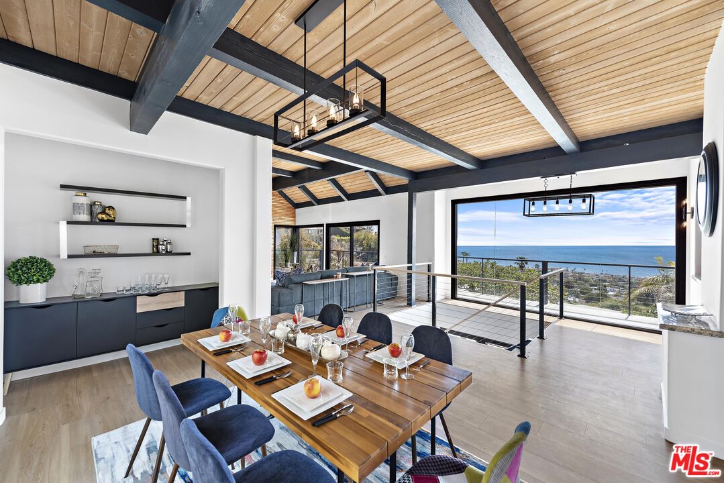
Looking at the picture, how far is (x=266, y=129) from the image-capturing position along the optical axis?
397cm

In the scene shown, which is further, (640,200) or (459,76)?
(640,200)

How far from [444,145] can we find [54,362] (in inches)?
203

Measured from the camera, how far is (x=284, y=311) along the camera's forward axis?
5.02 metres

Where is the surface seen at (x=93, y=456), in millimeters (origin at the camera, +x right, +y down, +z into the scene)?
(-1724, 1382, 1985)

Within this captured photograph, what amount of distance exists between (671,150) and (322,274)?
5124 millimetres

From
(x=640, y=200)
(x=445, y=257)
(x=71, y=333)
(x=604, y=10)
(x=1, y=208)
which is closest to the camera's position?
(x=604, y=10)

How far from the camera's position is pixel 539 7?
1855 millimetres

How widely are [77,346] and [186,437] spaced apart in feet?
10.2

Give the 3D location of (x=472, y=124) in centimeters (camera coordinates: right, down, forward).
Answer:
(135, -144, 380)

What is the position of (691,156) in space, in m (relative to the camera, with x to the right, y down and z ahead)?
(3.85, -0.99, 3.62)

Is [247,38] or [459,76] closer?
[247,38]

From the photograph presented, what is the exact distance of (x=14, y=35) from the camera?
2254 mm

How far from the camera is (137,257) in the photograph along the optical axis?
12.8ft

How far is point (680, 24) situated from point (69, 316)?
552 centimetres

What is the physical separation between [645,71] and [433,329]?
9.12ft

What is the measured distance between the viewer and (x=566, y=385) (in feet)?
10.00

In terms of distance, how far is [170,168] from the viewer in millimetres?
4137

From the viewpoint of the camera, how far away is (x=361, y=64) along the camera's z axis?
1669 mm

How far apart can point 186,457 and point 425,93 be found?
3229 mm

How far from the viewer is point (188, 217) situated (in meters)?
4.16

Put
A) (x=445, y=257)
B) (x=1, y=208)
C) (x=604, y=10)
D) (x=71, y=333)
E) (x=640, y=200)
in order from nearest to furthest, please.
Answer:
(x=604, y=10) < (x=1, y=208) < (x=71, y=333) < (x=640, y=200) < (x=445, y=257)
